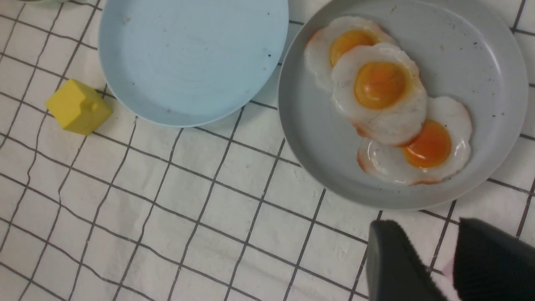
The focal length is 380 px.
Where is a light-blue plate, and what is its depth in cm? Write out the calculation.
Position in the image: (190, 51)
Edges: (100, 63), (276, 63)
Size in the image = 276 - 100 = 176 px
Real size ≈ 17.3 cm
Depth = focal length · real size / size in the image = 380 · 17.3 / 176 = 37.4 cm
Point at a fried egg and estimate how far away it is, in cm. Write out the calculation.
Position in the image: (420, 163)
Edges: (375, 177), (470, 118)
Size in the image = √((470 - 375)² + (177 - 118)²) = 112 px
Real size ≈ 8.4 cm
Depth = focal length · real size / size in the image = 380 · 8.4 / 112 = 28.5 cm
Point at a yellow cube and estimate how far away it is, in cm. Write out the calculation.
Position in the image: (80, 111)
Edges: (60, 125), (96, 91)
Size in the image = √((96 - 60)² + (125 - 91)²) = 50 px
Real size ≈ 4.6 cm
Depth = focal length · real size / size in the image = 380 · 4.6 / 50 = 35.0 cm
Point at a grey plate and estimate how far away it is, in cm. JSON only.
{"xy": [452, 34], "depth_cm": 30.9}
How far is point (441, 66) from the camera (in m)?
0.31
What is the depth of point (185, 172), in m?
0.35
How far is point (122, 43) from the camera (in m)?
0.38
